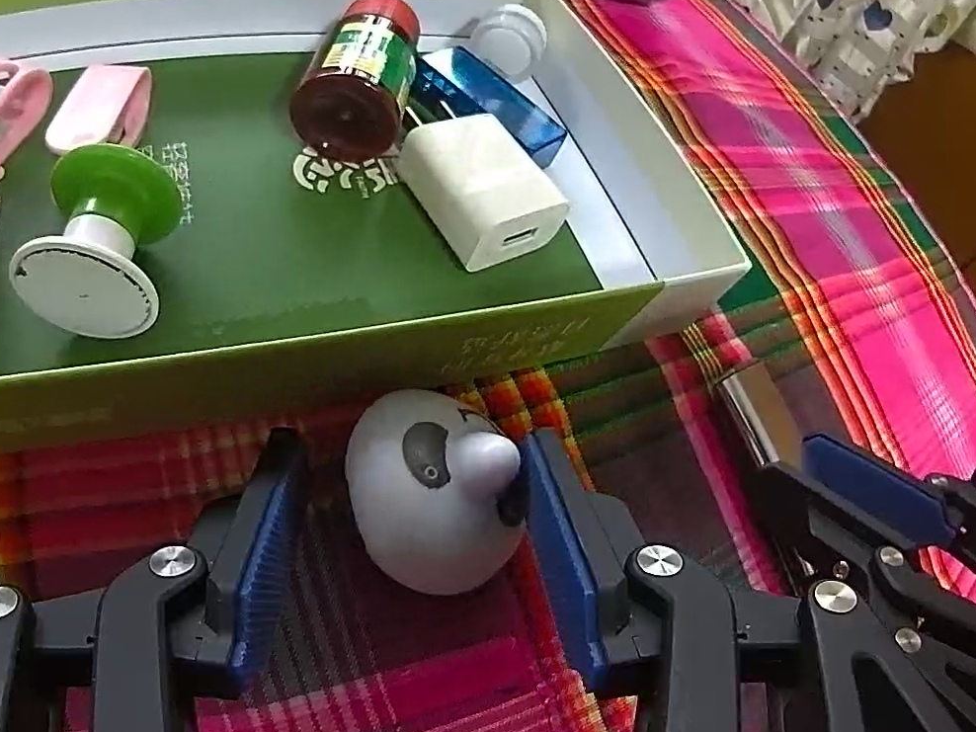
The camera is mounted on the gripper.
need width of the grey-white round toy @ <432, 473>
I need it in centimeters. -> Somewhere near 3.1 cm.
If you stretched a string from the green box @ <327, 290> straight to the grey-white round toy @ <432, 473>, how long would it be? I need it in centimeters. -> Roughly 6.0 cm in a straight line.
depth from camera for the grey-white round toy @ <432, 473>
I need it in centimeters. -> 10.8 cm from the camera.
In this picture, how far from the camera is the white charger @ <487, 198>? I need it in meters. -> It's 0.155 m away.
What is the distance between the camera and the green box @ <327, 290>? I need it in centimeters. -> Looks like 15.1 cm.
